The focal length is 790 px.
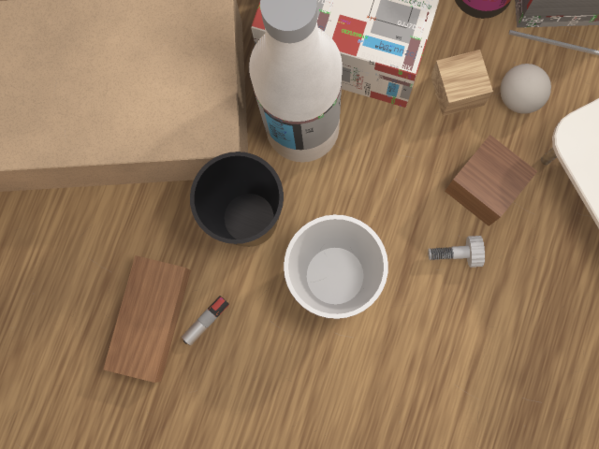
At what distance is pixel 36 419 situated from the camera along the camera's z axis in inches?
24.25

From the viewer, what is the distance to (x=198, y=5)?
0.592 meters

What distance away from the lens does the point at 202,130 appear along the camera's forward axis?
577 millimetres

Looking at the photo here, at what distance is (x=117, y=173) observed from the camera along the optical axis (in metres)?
0.605

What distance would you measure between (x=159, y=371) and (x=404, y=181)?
9.58 inches

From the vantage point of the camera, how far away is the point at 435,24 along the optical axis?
65.5cm

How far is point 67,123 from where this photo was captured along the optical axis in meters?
0.581

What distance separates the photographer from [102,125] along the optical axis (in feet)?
1.903

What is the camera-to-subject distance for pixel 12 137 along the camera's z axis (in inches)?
22.88

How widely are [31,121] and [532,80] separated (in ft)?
1.238

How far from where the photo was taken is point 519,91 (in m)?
0.607

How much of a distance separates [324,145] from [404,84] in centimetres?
7.7

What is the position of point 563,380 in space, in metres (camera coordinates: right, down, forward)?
(0.204, 0.120, 0.606)

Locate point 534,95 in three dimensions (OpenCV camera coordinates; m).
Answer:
(0.182, -0.099, 0.606)

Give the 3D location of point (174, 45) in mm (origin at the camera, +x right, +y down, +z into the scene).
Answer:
(-93, -133, 588)

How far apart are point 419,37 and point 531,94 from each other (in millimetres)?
104
